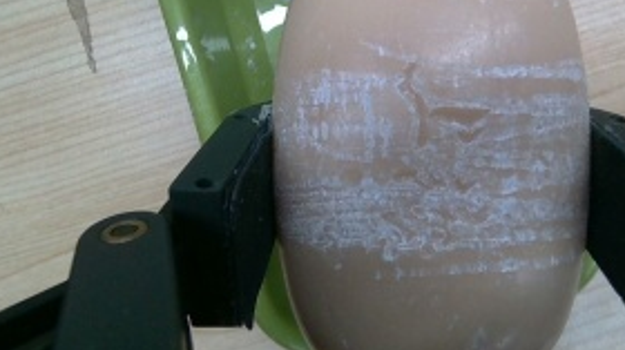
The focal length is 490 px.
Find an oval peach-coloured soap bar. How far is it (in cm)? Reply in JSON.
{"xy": [431, 103], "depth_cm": 7.2}
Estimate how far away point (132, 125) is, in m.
0.158
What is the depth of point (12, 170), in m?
0.162
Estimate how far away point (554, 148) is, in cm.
7.6
